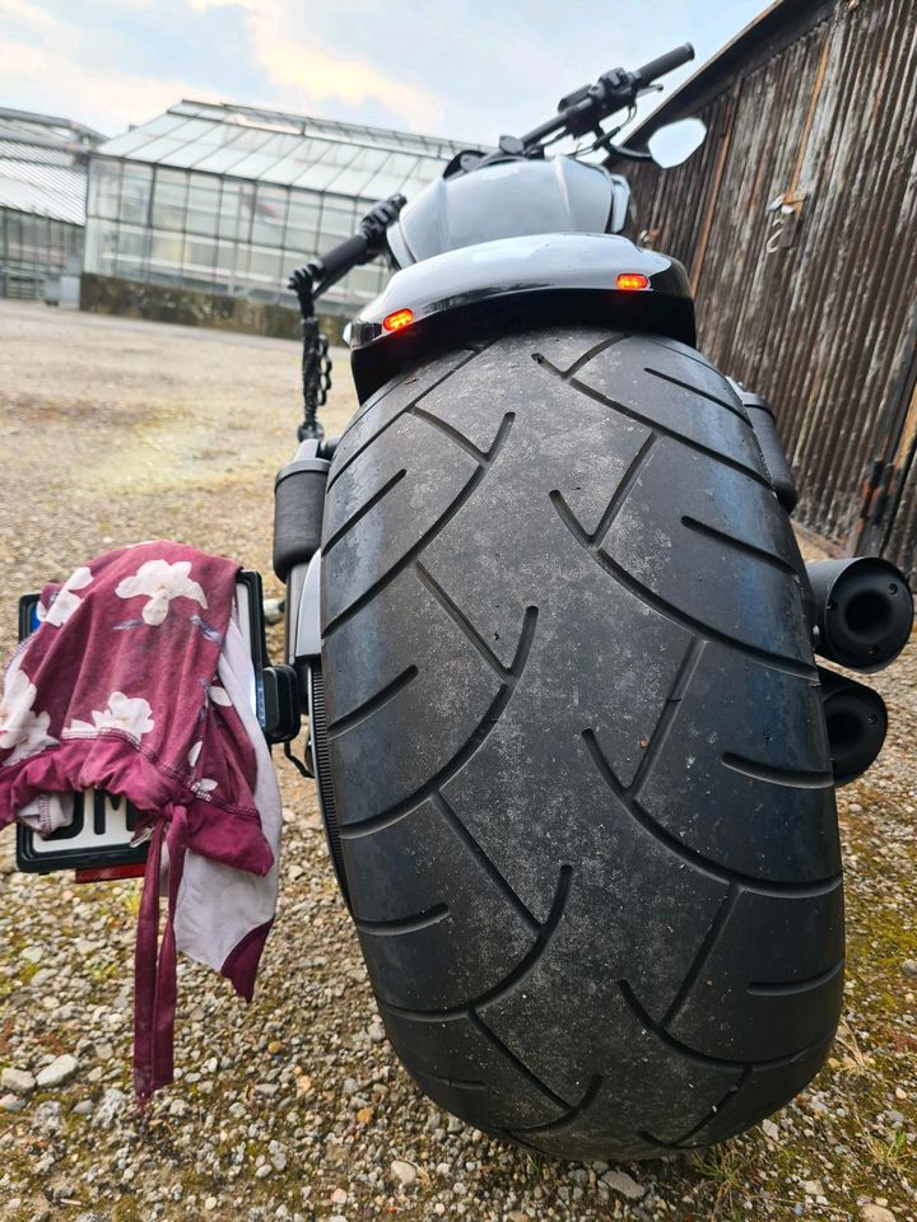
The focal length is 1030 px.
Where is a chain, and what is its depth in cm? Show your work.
Pixel: (313, 378)
Edges: (312, 437), (313, 315)
Size in pixels = sqrt((313 - 312)^2 + (437 - 315)^2) = 122 px
Actual size: about 26.2 cm
Distance = focal length * actual size / size in pixels = 1030 * 26.2 / 122 = 221.2 cm
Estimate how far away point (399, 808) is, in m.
0.70
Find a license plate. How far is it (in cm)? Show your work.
Pixel: (108, 811)
Edges: (50, 872), (254, 572)
Size in pixels = sqrt((254 - 50)^2 + (872 - 572)^2) = 363 px
Actual size: about 28.7 cm
Distance = focal length * actual size / size in pixels = 1030 * 28.7 / 363 = 81.4 cm
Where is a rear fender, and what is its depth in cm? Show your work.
Pixel: (516, 297)
Edges: (353, 325), (684, 271)
Size in pixels = sqrt((684 - 353)^2 + (325 - 271)^2) = 335 px
Actual size: about 27.6 cm
Distance = focal length * actual size / size in pixels = 1030 * 27.6 / 335 = 84.9 cm
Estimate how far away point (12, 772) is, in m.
0.82
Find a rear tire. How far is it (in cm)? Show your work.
Pixel: (577, 749)
Edges: (520, 335), (641, 1156)
Size in pixels = sqrt((641 - 520)^2 + (1156 - 335)^2) = 830 px
Actual size: about 55.7 cm
Distance = focal length * actual size / size in pixels = 1030 * 55.7 / 830 = 69.1 cm
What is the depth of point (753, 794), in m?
0.67
